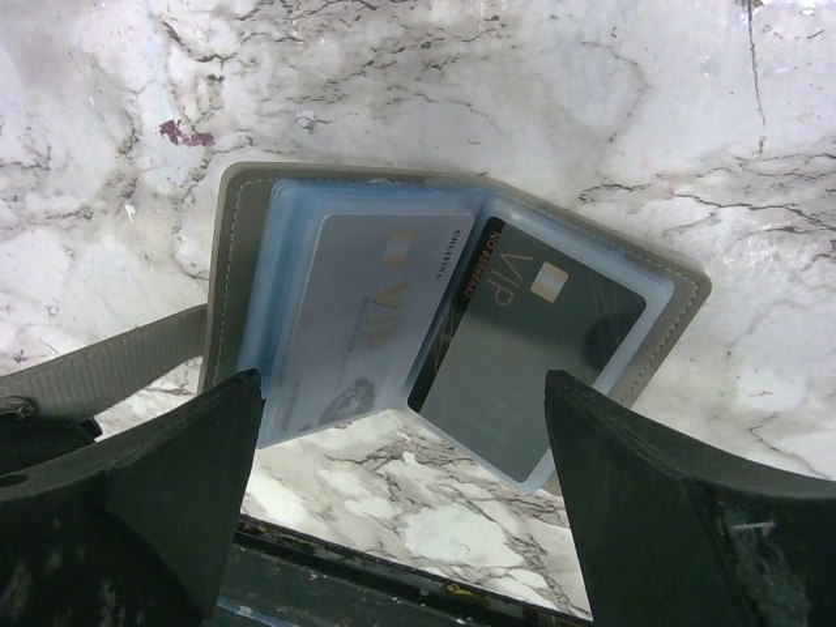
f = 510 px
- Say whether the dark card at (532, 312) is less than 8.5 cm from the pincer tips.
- yes
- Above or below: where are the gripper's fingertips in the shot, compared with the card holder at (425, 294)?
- below
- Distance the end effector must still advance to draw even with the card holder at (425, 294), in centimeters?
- 3.2 cm
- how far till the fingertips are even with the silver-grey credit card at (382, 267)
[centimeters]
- 2.3 cm
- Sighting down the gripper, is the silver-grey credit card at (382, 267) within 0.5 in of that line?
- no
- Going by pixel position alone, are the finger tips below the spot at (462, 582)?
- no
